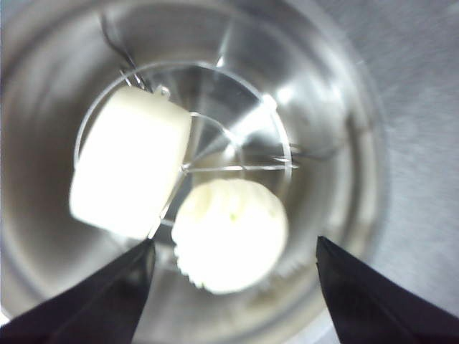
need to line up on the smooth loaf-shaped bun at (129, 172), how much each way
1.7 inches to the left / 0.9 inches up

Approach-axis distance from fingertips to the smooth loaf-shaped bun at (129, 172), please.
Around 0.7 inches

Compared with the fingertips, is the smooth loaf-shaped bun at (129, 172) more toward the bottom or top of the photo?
Top

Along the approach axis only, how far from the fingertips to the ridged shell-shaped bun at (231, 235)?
Around 0.5 inches

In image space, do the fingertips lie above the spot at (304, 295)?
Yes

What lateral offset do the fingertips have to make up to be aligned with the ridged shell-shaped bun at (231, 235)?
0.1 inches to the left

